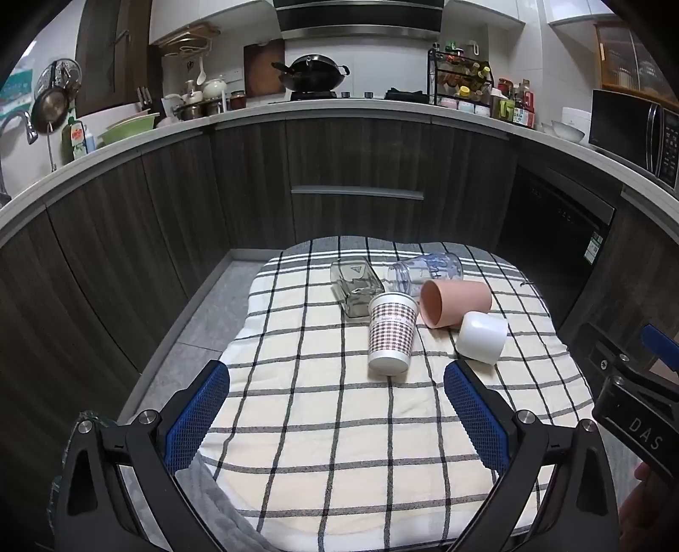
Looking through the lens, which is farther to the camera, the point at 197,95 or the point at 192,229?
the point at 197,95

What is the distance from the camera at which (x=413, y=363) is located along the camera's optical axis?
33.5cm

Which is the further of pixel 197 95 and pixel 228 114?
pixel 197 95

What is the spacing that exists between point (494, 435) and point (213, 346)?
3.488 ft

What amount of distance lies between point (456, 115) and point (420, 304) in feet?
2.795

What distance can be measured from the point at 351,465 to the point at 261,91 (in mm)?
1793

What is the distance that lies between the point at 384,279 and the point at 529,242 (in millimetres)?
732

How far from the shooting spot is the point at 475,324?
1.009 ft

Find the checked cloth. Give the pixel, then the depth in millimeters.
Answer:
[323, 442], 251 millimeters

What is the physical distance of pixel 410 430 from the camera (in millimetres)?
257

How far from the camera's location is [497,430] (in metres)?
0.061

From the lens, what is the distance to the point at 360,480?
0.214m

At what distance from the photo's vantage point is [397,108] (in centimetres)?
79.9

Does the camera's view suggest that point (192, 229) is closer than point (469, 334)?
No

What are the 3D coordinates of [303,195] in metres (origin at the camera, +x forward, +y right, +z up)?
(1.113, -0.145, 0.419)

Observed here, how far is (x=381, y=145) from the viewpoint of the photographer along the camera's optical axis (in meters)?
0.930

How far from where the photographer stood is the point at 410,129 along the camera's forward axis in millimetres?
866

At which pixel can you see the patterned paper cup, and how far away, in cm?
(391, 336), 30.4 cm

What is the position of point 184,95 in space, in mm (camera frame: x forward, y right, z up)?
(1090, -950, 1211)
